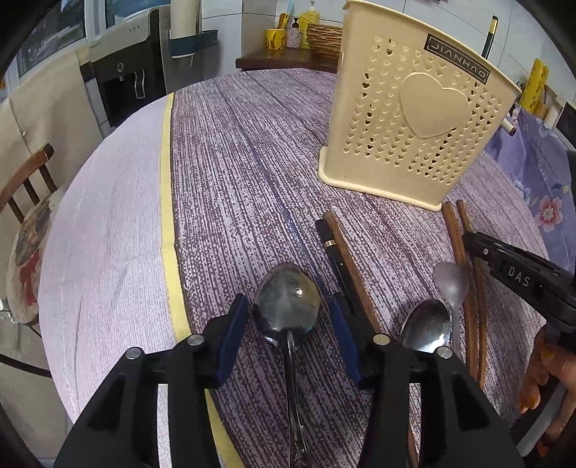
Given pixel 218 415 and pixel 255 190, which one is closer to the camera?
pixel 218 415

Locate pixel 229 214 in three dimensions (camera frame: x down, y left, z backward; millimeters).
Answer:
(-21, 45, -161)

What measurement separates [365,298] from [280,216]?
8.3 cm

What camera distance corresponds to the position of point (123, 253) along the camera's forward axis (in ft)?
0.438

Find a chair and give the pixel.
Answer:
(25,179)

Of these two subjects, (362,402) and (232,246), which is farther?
(232,246)

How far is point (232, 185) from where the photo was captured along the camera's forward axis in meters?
0.177

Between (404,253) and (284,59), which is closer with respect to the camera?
(404,253)

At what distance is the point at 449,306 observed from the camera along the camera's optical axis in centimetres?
13.1

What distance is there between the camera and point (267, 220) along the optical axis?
15.8 cm

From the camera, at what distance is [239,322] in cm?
9.8

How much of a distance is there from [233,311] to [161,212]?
110 millimetres

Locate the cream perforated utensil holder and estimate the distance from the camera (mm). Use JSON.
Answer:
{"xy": [413, 119], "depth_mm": 117}

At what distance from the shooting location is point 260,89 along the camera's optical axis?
314 millimetres

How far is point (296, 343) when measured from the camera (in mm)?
106

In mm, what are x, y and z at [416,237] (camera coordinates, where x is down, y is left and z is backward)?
(-4, -108, -164)

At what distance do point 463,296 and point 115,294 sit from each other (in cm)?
26.4

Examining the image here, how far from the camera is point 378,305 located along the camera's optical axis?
131mm

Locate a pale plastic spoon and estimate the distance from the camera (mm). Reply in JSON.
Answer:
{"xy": [449, 277], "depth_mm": 144}

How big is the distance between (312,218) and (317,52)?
0.752 meters

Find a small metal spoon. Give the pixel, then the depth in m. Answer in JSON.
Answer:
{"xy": [426, 324], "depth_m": 0.104}

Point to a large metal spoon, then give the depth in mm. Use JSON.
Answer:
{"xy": [288, 313], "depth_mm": 109}
